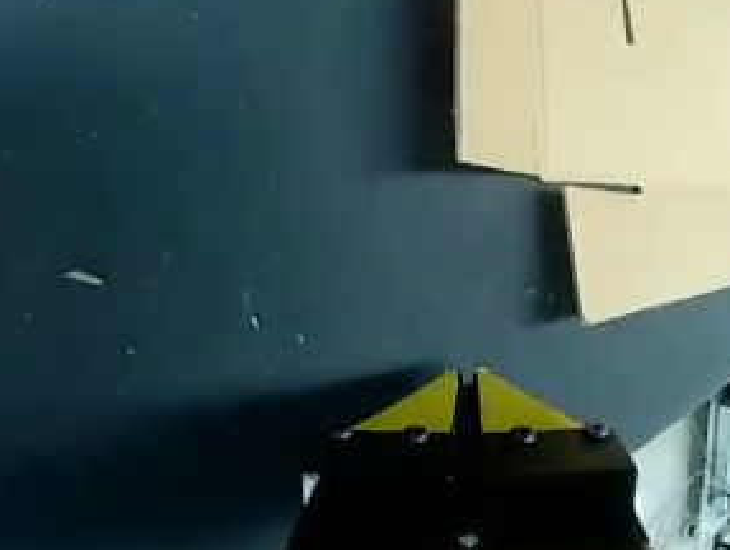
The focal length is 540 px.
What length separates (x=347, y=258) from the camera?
0.110 metres

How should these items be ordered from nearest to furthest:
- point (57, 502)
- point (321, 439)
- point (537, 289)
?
point (57, 502) < point (321, 439) < point (537, 289)

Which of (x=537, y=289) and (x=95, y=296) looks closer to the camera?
(x=95, y=296)

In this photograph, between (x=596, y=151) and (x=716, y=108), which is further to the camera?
(x=716, y=108)

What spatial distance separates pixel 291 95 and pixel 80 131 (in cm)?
4.3

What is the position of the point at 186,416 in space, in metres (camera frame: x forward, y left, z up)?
(0.098, 0.035, -0.028)

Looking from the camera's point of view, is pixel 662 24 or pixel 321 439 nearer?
pixel 321 439

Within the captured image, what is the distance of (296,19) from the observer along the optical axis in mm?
101

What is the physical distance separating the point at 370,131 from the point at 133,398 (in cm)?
7.2

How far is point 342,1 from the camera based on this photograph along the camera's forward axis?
0.105 meters

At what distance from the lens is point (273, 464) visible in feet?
0.348

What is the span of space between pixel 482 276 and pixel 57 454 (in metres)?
0.102

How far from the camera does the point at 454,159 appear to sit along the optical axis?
120 mm

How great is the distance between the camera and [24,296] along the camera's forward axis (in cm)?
8.3

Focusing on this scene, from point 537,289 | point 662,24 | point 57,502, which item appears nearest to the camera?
point 57,502

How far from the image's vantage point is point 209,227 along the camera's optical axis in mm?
98

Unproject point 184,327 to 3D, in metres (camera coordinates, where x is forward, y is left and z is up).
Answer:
(0.097, 0.034, -0.010)

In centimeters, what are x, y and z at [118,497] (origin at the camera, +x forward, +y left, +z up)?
(9.2, 5.0, -4.5)

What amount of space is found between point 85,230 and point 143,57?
1.30 inches

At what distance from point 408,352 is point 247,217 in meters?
0.046

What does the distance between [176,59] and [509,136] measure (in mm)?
76

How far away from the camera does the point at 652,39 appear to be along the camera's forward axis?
15.3cm

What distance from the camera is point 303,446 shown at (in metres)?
0.109
